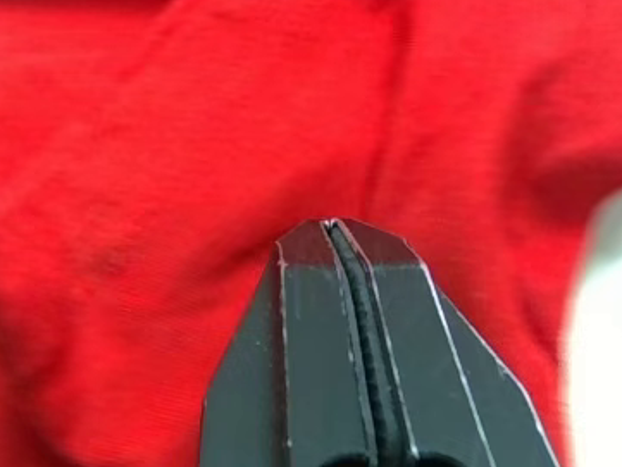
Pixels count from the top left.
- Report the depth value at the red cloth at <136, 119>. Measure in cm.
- Around 10.1 centimetres.
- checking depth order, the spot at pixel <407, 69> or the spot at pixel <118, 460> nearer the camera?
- The spot at pixel <118, 460>.
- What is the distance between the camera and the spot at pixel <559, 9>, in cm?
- Around 10.9 centimetres.
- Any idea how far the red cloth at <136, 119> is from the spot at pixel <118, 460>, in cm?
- Around 4.9 centimetres.
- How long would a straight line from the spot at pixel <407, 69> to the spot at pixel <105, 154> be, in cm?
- Around 4.8 centimetres.
